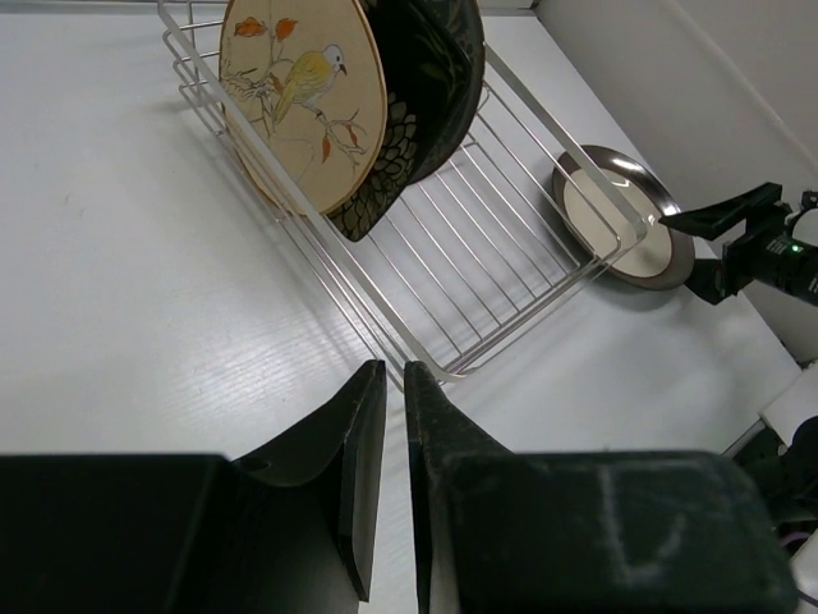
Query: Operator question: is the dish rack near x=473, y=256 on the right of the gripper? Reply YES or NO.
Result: YES
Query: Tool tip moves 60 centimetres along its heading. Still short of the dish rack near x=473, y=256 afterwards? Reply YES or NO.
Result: NO
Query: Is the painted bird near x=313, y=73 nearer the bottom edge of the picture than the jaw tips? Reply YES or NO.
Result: NO
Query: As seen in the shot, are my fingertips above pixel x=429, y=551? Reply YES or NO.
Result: YES
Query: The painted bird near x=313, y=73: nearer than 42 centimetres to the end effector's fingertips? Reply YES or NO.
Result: YES
